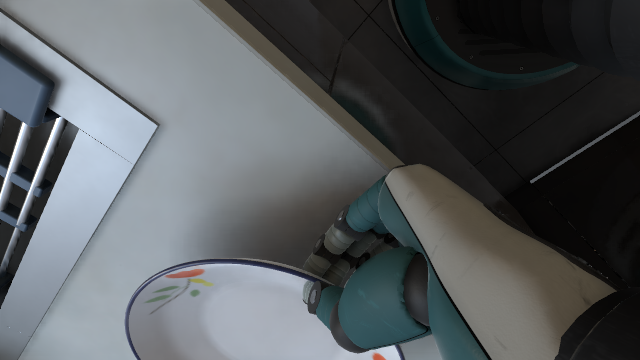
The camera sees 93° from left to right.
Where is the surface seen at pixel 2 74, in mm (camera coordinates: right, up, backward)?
(-187, 62, -180)

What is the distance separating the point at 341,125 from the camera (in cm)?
18.8

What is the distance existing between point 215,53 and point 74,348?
407 millimetres

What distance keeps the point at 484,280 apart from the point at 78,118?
24.3 centimetres

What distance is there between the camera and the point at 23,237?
0.407 metres

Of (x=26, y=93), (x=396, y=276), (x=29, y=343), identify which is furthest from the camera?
(x=29, y=343)

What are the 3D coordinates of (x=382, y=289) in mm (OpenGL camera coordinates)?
(20, -35, -96)

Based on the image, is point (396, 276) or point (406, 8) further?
point (406, 8)

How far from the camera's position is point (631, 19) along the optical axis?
8.93 inches

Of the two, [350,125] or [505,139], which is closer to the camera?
[350,125]

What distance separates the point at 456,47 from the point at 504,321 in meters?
0.709

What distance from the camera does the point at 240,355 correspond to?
0.259 m

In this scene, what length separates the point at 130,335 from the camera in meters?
0.219

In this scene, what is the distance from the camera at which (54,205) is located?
24.2cm

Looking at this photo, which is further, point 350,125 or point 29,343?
point 29,343

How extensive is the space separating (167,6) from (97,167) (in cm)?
12.7

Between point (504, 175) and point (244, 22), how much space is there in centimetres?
111.7

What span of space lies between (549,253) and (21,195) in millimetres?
602

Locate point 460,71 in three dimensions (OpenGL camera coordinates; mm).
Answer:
(320, 247, -693)

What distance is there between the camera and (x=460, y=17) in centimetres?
60.6

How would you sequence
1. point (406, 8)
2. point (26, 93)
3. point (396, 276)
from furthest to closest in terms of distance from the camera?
point (406, 8) > point (26, 93) > point (396, 276)

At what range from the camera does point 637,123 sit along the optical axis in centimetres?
89.5

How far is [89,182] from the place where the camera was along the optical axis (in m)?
0.226
